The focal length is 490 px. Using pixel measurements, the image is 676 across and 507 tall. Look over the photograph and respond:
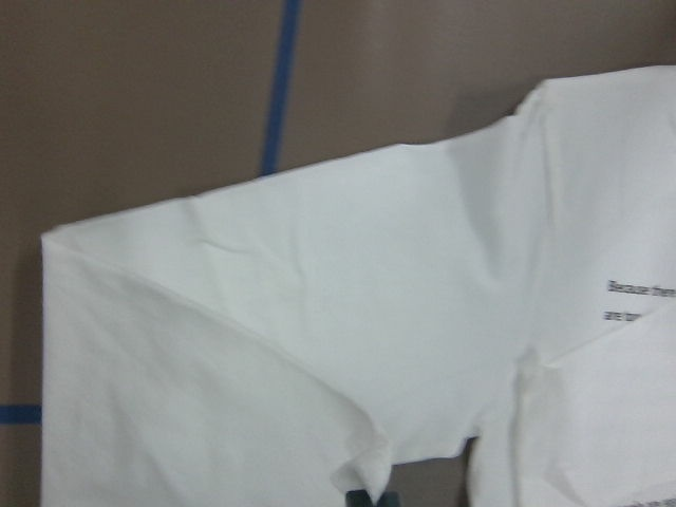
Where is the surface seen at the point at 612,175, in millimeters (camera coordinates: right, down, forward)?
(216, -64, 388)

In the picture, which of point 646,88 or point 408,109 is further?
point 646,88

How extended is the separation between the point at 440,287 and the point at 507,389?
9.1 cm

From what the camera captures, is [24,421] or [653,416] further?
[653,416]

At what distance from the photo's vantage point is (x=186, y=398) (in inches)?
10.43

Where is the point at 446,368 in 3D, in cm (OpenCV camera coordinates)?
(7.3, 7.6, 33.4)

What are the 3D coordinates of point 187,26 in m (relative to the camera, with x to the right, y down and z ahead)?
(-0.084, -0.127, 0.272)

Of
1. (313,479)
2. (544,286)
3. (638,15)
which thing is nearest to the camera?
(313,479)

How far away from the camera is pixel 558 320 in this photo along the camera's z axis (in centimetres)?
37.0

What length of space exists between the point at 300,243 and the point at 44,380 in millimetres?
152

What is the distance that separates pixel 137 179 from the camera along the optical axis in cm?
26.4

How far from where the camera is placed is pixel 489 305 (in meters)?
0.347

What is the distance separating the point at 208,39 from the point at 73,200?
0.377 ft

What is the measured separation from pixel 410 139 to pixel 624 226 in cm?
20.2

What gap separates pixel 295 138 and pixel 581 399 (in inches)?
11.49

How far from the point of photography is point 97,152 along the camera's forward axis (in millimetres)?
257

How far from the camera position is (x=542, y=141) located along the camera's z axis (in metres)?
0.361

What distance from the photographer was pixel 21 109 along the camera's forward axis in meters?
0.244

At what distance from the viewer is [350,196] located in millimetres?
307

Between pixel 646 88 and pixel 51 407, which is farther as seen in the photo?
pixel 646 88

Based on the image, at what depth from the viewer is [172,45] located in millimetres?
269

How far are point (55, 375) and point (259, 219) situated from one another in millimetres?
133

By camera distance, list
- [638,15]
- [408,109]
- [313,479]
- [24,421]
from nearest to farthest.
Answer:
[24,421], [313,479], [408,109], [638,15]
